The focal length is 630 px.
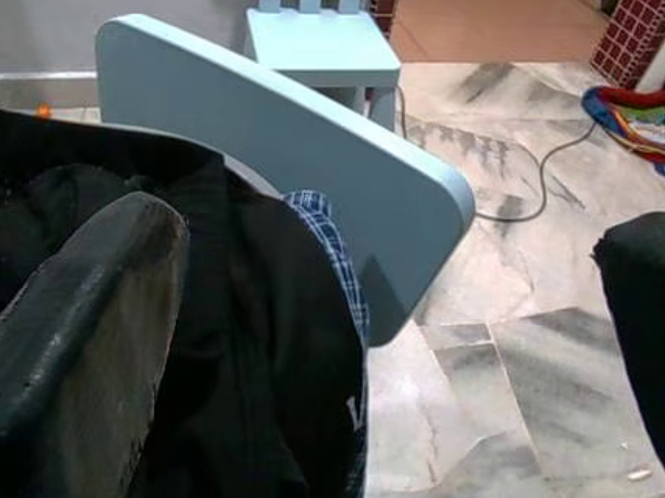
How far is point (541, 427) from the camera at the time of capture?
1110mm

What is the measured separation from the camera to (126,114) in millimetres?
588

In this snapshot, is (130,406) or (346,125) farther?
(346,125)

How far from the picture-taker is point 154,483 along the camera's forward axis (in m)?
0.32

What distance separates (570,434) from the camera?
1109 millimetres

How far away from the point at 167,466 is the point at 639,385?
0.28 metres

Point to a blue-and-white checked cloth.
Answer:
(329,248)

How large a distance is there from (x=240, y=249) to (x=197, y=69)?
0.18 m

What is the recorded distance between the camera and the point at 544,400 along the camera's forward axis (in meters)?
1.15

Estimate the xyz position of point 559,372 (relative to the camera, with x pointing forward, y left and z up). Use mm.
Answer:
(1191, -422, -229)

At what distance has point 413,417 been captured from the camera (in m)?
1.09

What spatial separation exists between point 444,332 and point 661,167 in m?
0.93

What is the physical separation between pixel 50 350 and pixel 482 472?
3.516ft

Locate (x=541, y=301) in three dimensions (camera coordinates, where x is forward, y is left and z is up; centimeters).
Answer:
(131.1, -42.9, -10.7)

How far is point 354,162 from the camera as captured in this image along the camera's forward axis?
0.45m

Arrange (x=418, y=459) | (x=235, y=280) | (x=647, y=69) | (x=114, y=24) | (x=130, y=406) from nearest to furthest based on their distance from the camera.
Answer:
(x=130, y=406) < (x=235, y=280) < (x=114, y=24) < (x=418, y=459) < (x=647, y=69)

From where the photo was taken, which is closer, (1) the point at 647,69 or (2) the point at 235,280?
(2) the point at 235,280

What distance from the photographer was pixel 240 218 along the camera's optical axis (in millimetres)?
402
